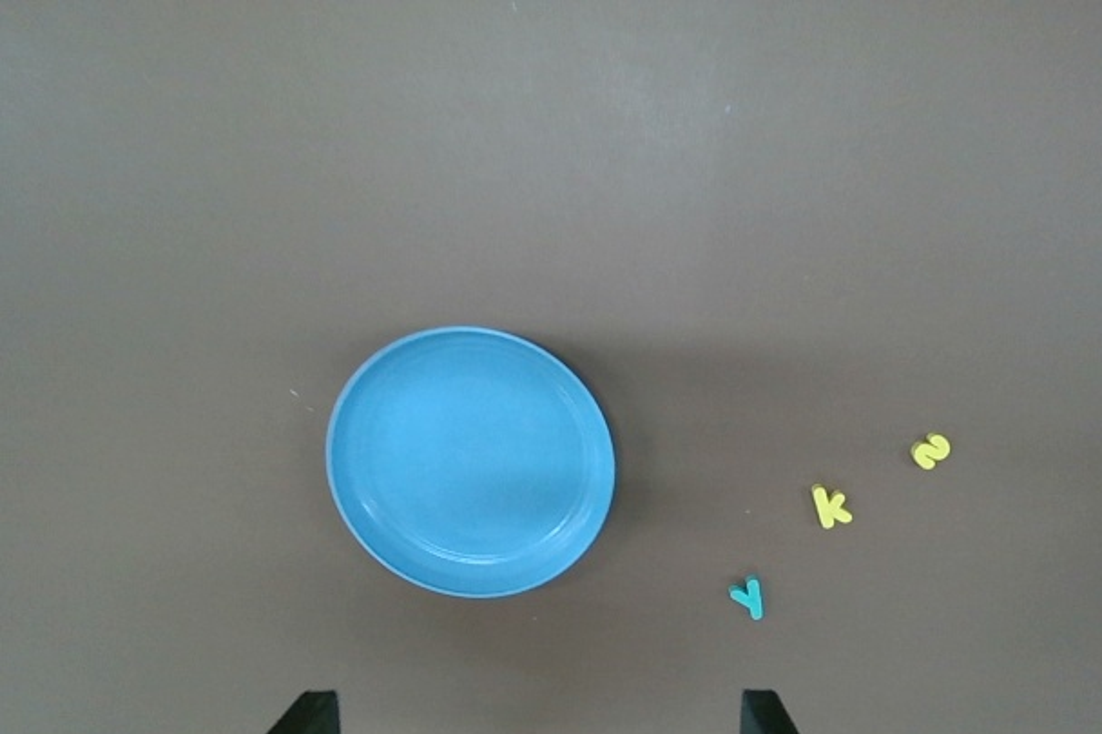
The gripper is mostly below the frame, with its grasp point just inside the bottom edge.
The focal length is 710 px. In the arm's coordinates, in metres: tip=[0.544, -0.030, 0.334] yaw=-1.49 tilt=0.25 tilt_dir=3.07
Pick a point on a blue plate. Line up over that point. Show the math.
Blue plate: pixel (473, 466)
Spot straight below the gripper: (587, 368)
Offset right in the image ≈ -0.082 m
Offset up in the image ≈ -0.068 m
Image right, in the arm's axes = (cos(yaw), sin(yaw)) = (cos(-1.49), sin(-1.49)) = (0.081, -0.997)
Image up, in the arm's axes = (-sin(yaw), cos(yaw)) = (0.997, 0.081)
Move = offset right × image right + offset up × image up = -0.082 × (0.081, -0.997) + (-0.068) × (0.997, 0.081) = (-0.074, 0.076) m
Goal = tip + move = (0.544, -0.030) + (-0.074, 0.076) = (0.470, 0.046) m
Distance to move = √((-0.074)² + 0.076²) = 0.106 m
Already lined up (within 0.02 m)? 0.106 ≥ 0.02, so no
